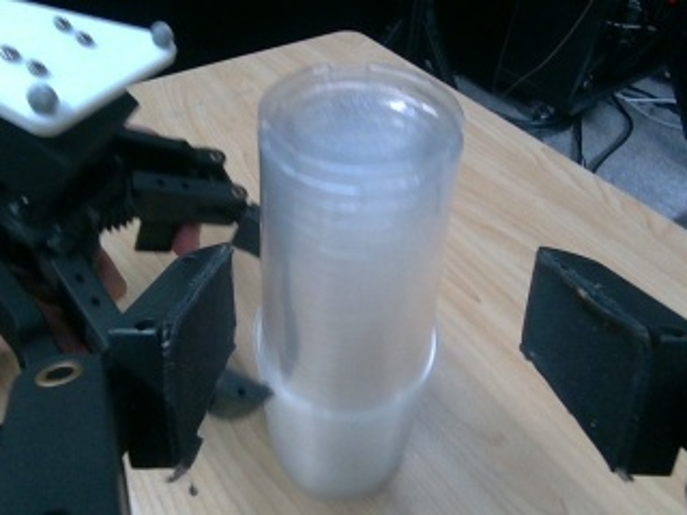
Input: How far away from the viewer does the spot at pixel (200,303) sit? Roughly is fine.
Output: 8cm
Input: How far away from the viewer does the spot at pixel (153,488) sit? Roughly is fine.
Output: 23cm
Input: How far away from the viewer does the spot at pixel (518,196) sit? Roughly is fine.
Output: 39cm
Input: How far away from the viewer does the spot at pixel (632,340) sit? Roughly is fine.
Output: 7cm
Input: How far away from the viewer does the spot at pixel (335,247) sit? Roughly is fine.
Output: 11cm
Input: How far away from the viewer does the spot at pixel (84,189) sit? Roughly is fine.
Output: 16cm
